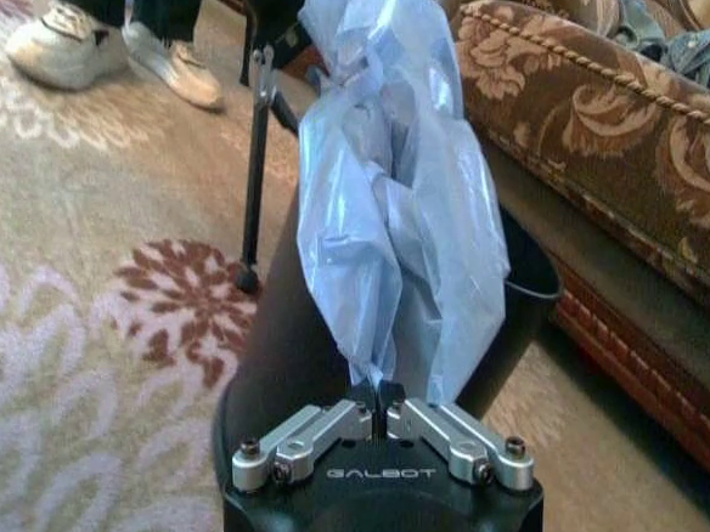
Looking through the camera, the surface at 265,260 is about 63.8 centimetres away.
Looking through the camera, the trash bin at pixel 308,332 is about 28.3 centimetres away.
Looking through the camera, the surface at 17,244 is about 42.0 centimetres away.
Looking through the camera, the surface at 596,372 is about 96.0 centimetres away.
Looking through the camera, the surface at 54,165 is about 53.7 centimetres away.
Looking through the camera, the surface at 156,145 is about 71.2 centimetres away.
